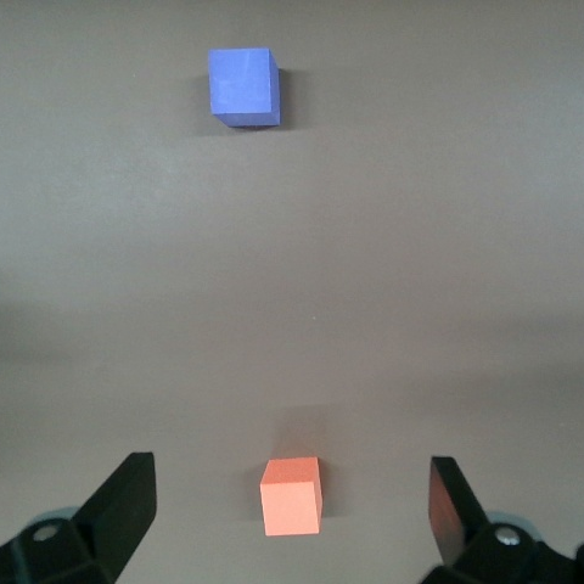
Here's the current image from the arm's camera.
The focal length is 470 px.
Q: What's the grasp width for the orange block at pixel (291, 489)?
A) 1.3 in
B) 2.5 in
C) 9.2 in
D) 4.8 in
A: B
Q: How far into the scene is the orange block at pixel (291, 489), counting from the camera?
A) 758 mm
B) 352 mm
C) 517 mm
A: C
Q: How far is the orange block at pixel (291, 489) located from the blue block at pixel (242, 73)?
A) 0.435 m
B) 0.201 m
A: A
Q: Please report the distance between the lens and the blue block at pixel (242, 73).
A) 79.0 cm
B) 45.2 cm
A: B
